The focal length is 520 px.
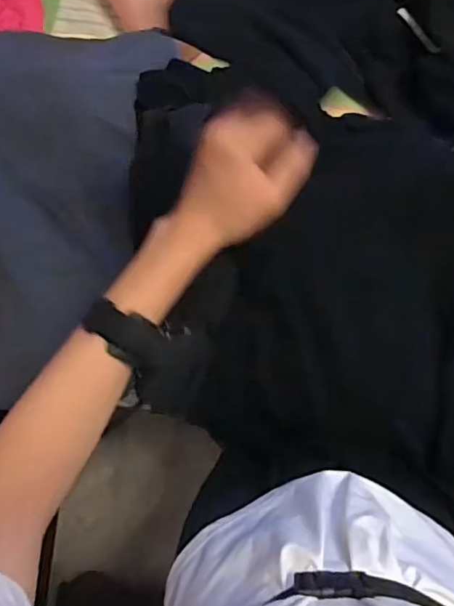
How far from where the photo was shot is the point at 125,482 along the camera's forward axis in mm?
1490

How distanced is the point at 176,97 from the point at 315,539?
0.516 metres

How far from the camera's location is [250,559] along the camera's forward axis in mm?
485

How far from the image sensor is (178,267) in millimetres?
401

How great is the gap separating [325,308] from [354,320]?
4.0cm

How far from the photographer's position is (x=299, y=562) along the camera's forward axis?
447 mm

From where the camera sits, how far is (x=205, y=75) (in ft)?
2.232

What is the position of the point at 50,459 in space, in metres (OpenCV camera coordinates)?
(-0.120, 0.104, 0.375)

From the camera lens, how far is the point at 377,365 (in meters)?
0.662

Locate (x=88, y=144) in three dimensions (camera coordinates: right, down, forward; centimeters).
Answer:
(-18.2, -21.3, 67.2)

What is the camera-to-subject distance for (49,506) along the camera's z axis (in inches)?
14.79

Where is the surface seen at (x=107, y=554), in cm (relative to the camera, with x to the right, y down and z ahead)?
(-30.8, 63.4, 144.2)

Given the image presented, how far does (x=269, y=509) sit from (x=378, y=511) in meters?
0.109

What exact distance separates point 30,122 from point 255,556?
56.8 cm

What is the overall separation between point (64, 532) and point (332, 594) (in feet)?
3.800

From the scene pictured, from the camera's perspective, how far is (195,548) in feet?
1.815

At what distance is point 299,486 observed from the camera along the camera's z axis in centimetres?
56.2

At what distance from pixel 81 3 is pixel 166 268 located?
0.674 m
